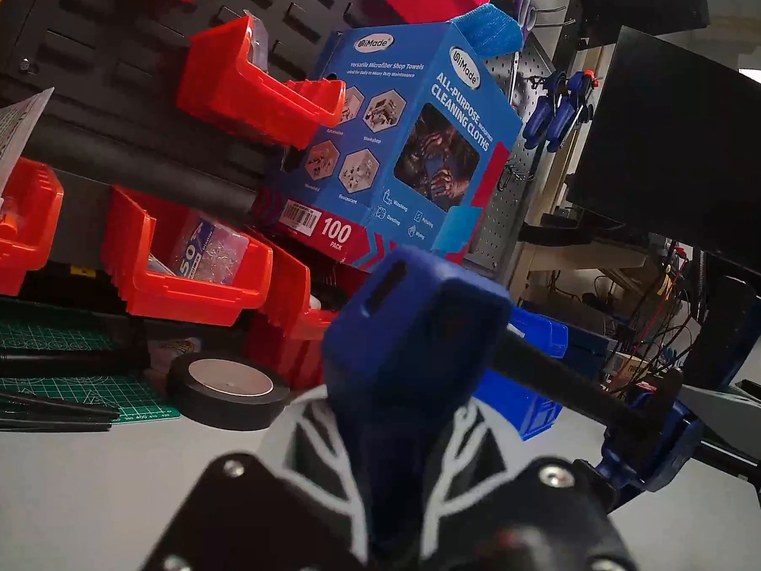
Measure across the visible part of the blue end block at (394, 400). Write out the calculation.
True size: about 3.1 cm
Edge pixels: (323, 368), (447, 424)
Size in pixels = sqrt((447 - 323)^2 + (424 - 368)^2) = 136 px
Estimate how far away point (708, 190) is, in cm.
68.5
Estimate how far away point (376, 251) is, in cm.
37.6
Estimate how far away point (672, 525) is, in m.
0.400
